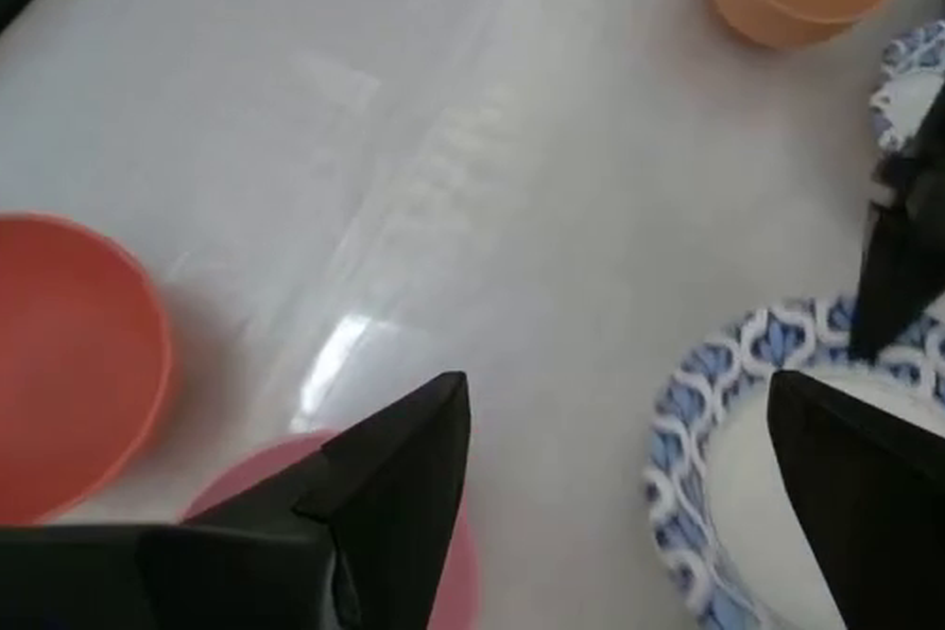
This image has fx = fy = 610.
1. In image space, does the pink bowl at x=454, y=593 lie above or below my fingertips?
below
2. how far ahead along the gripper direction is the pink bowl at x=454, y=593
5.8 inches
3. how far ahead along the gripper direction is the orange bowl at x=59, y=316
8.5 inches
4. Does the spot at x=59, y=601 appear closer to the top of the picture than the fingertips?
no
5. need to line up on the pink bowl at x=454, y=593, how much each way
left 2.6 inches and down 7.8 inches
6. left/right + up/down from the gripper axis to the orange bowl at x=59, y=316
left 11.5 inches and down 2.8 inches
